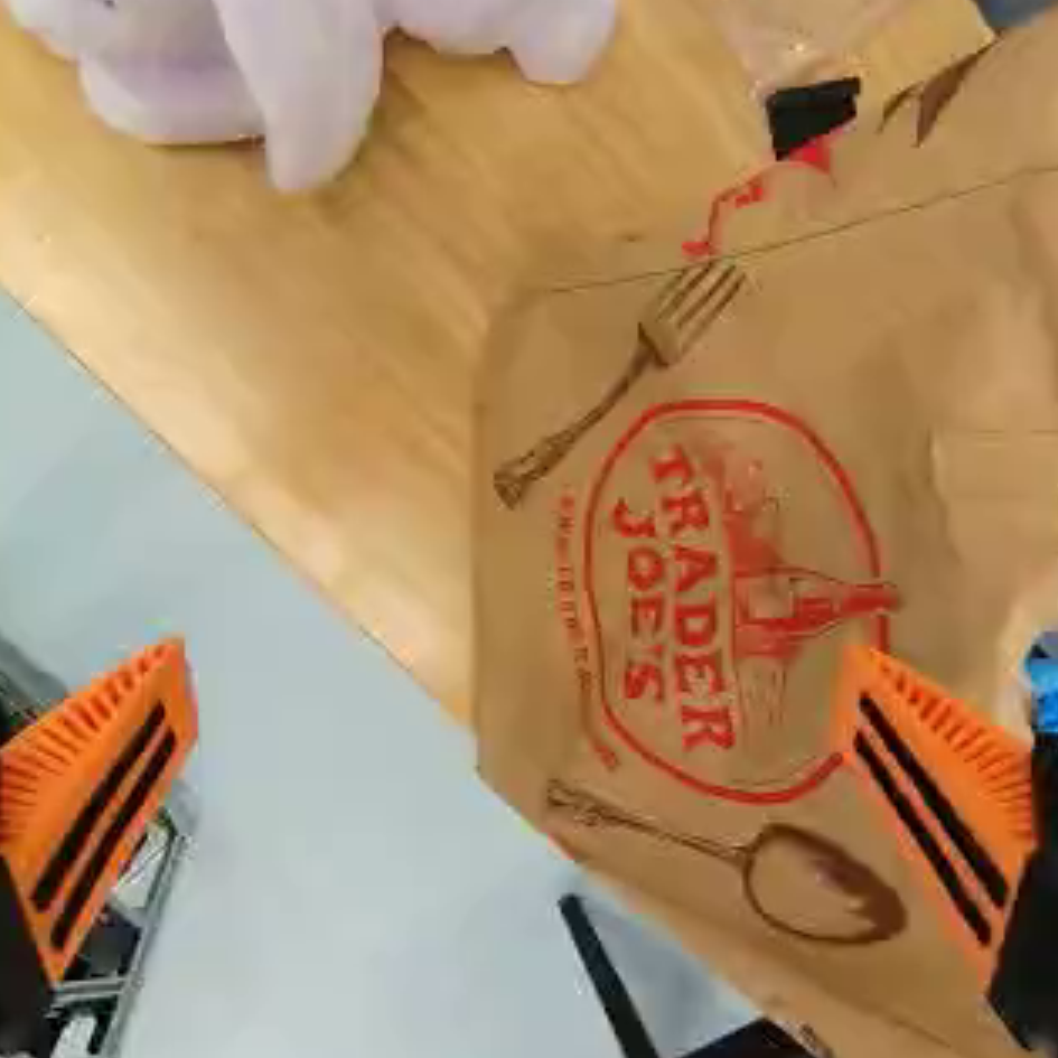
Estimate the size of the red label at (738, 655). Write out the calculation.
Physical size: about 17.4 cm
Edges: (738, 401), (738, 797)
Size in pixels = 797 - 401 = 396 px
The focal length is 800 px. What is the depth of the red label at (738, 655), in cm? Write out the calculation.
Depth = focal length * physical size / size in pixels = 800 * 17.4 / 396 = 35.2 cm
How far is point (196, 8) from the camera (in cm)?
31.3
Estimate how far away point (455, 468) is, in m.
0.506
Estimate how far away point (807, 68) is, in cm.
53.4
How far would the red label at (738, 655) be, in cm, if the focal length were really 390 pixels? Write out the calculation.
Depth = focal length * physical size / size in pixels = 390 * 17.4 / 396 = 17.1 cm
